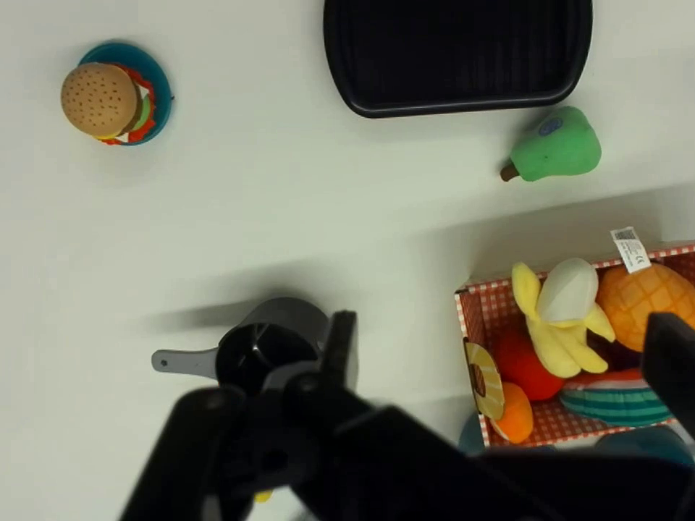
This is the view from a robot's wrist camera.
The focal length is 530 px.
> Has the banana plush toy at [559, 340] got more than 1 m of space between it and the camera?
no
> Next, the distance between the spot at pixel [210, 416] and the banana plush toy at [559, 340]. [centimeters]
42.3 cm
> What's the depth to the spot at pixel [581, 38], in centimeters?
50.1 cm
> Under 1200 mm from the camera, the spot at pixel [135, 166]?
yes
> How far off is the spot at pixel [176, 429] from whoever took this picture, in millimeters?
103 mm
